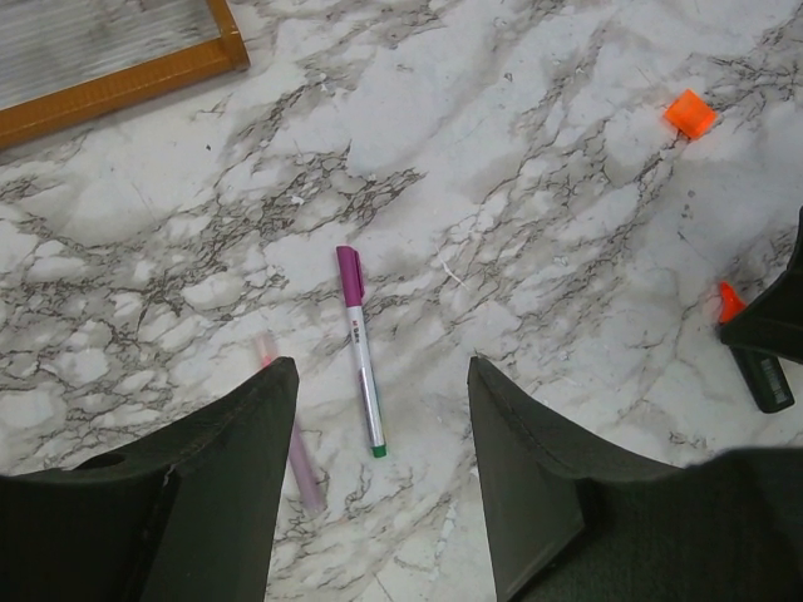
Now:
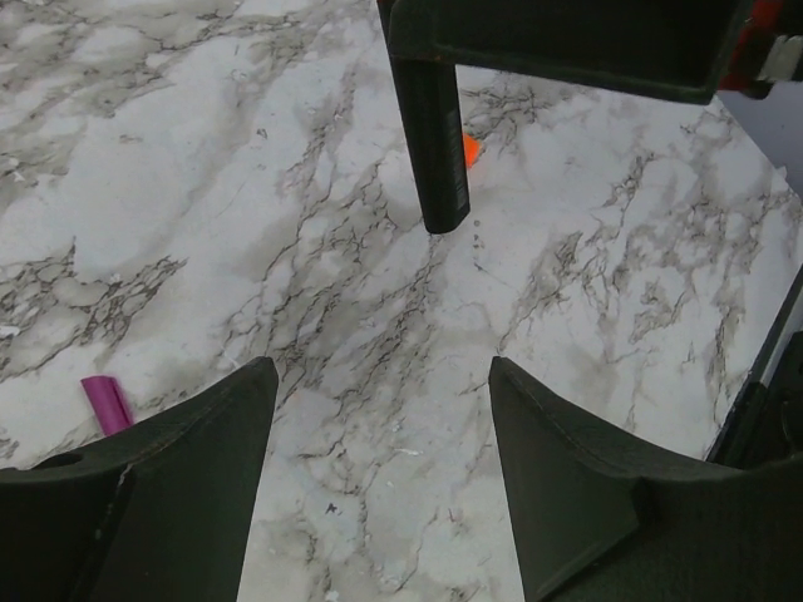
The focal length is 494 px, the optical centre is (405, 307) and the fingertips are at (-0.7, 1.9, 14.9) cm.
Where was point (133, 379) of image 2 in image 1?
[369, 257]
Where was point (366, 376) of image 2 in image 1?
[549, 306]
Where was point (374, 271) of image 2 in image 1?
[578, 217]
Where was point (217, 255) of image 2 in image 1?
[450, 175]
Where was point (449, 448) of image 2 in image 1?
[607, 390]
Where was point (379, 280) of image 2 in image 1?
[581, 226]
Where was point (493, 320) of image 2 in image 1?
[682, 289]
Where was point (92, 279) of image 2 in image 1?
[356, 174]
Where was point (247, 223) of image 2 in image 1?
[479, 153]
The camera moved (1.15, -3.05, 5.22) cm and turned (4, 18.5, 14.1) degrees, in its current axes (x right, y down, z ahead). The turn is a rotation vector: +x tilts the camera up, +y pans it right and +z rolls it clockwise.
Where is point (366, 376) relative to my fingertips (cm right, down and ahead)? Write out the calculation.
Match in image 1: (549, 306)
Lens distortion: small
With the camera's turn undone = (549, 306) rotated by (-4, -18.5, -14.1) degrees = (387, 325)
Disparity in y = 325 − 376 = -51 px
Pixels from centre = 325 − 307 = 18 px
Depth = (focal length × move down − pixels from centre × move ahead) ÷ disparity = (494 × (-3.05) − 18 × 5.22) ÷ (-51) = (-1506.7 − 93.96) ÷ (-51) = -1600.66 ÷ (-51) = 31.4 cm
Right of the camera = (x − centre x) × depth ÷ focal length = (366 − 405) × 31.4 ÷ 494 = -2.5 cm
Down from the camera = (y − centre y) × depth ÷ focal length = (376 − 307) × 31.4 ÷ 494 = 4.4 cm
Offset = (right, down, depth) − fingertips = (-2.5, 4.4, 31.4) − (-0.7, 1.9, 14.9) = (-1.8, 2.5, 16.5) cm
Would the fingertips close on that exact spot? no
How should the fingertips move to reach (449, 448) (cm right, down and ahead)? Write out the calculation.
Match in image 1: (607, 390)
Lens distortion: small
With the camera's turn undone = (607, 390) rotated by (-4, -18.5, -14.1) degrees = (457, 388)
Disparity in y = 388 − 448 = -60 px
Pixels from centre = 388 − 307 = 81 px
Depth = (focal length × move down − pixels from centre × move ahead) ÷ disparity = (494 × (-3.05) − 81 × 5.22) ÷ (-60) = (-1506.7 − 422.82) ÷ (-60) = -1929.52 ÷ (-60) = 32.2 cm
Right of the camera = (x − centre x) × depth ÷ focal length = (449 − 405) × 32.2 ÷ 494 = 2.9 cm
Down from the camera = (y − centre y) × depth ÷ focal length = (448 − 307) × 32.2 ÷ 494 = 9.2 cm
Offset = (right, down, depth) − fingertips = (2.9, 9.2, 32.2) − (-0.7, 1.9, 14.9) = (3.6, 7.3, 17.3) cm
Would the fingertips close on that exact spot? no
